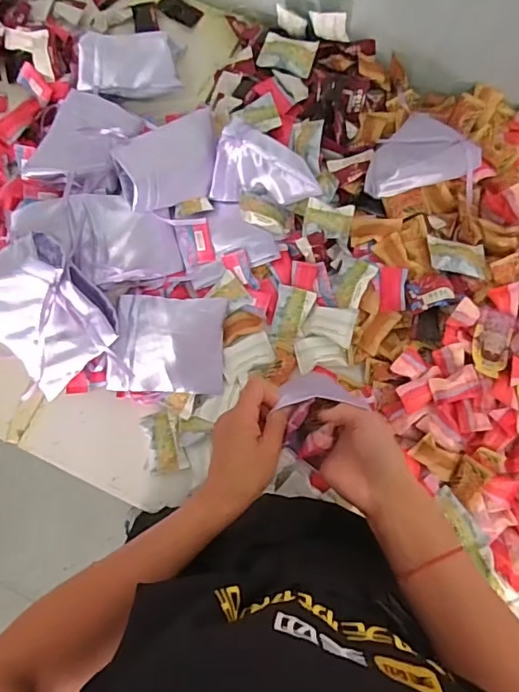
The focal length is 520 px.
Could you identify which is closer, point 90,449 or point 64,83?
point 90,449

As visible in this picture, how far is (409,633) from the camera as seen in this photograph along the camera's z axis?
381mm

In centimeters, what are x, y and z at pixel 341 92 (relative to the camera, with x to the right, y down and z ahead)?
(11.2, -34.9, 71.2)

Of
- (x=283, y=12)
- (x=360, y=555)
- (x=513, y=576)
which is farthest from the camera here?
(x=283, y=12)

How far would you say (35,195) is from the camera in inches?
28.20

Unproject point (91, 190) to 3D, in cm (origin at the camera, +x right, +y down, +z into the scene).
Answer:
(-22.9, -21.1, 70.2)

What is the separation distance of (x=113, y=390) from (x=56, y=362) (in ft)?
0.27

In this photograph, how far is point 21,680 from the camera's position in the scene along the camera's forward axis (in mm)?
349

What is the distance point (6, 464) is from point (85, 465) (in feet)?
3.01

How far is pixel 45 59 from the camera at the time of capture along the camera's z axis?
0.74 metres

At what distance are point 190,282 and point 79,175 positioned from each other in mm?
206

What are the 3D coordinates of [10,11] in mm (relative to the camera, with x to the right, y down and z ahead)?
(-363, -488, 754)

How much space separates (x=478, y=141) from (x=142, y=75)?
47.2cm

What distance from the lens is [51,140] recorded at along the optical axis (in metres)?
0.70

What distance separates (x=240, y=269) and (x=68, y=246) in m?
0.23

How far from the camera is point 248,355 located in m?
0.69

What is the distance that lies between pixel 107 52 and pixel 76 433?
0.53 meters

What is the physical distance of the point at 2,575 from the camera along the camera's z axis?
1408 millimetres

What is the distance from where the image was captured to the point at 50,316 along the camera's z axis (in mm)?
647

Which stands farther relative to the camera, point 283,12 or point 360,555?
point 283,12

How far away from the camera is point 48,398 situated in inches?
26.76

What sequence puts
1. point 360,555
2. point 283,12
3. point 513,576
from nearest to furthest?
point 360,555 < point 513,576 < point 283,12
